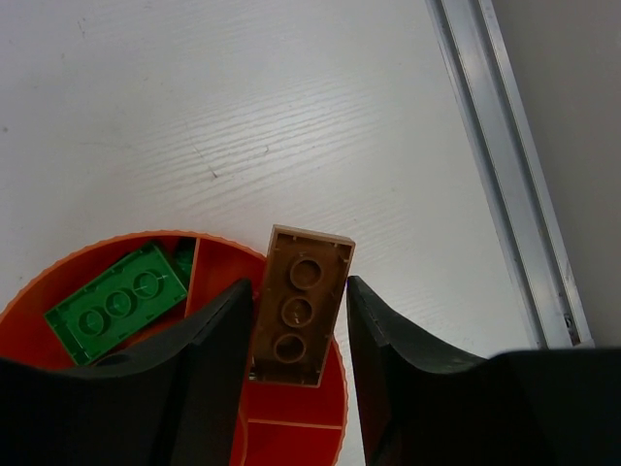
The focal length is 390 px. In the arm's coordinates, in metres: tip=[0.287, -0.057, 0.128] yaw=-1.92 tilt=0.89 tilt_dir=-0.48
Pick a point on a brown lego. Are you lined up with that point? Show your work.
Brown lego: at (307, 269)
Spot straight below the gripper: (298, 285)
Gap right in the picture ≈ 0.003 m
Gap up in the picture ≈ 0.006 m
Picture right, in the arm's axes = (cos(yaw), sin(yaw)) = (cos(-1.92), sin(-1.92)) = (-0.342, -0.940)
Picture up, in the arm's axes = (-sin(yaw), cos(yaw)) = (0.940, -0.342)
Move = gap right × picture right + gap up × picture up = 0.003 × (-0.342, -0.940) + 0.006 × (0.940, -0.342) = (0.005, -0.005) m
Target = tip + move = (0.287, -0.057) + (0.005, -0.005) = (0.292, -0.062) m
Length of the move = √(0.005² + (-0.005)²) = 0.007 m
Lined up (within 0.02 m)? 0.007 < 0.02, so yes
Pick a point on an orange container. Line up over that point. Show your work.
Orange container: at (294, 416)
Spot straight below the gripper: (298, 285)
Gap right in the picture ≈ 0.000 m
Gap up in the picture ≈ -0.062 m
Picture right, in the arm's axes = (cos(yaw), sin(yaw)) = (cos(-1.92), sin(-1.92)) = (-0.342, -0.940)
Picture up, in the arm's axes = (-sin(yaw), cos(yaw)) = (0.940, -0.342)
Move = gap right × picture right + gap up × picture up = 0.000 × (-0.342, -0.940) + (-0.062) × (0.940, -0.342) = (-0.058, 0.021) m
Target = tip + move = (0.287, -0.057) + (-0.058, 0.021) = (0.229, -0.036) m
Length of the move = √((-0.058)² + 0.021²) = 0.062 m
Already lined up (within 0.02 m)? 0.062 ≥ 0.02, so no
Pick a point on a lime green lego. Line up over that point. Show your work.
Lime green lego: at (146, 283)
Spot straight below the gripper: (298, 285)
Gap right in the picture ≈ -0.067 m
Gap up in the picture ≈ -0.002 m
Picture right, in the arm's axes = (cos(yaw), sin(yaw)) = (cos(-1.92), sin(-1.92)) = (-0.342, -0.940)
Picture up, in the arm's axes = (-sin(yaw), cos(yaw)) = (0.940, -0.342)
Move = gap right × picture right + gap up × picture up = -0.067 × (-0.342, -0.940) + (-0.002) × (0.940, -0.342) = (0.021, 0.064) m
Target = tip + move = (0.287, -0.057) + (0.021, 0.064) = (0.308, 0.007) m
Length of the move = √(0.021² + 0.064²) = 0.067 m
Already lined up (within 0.02 m)? 0.067 ≥ 0.02, so no
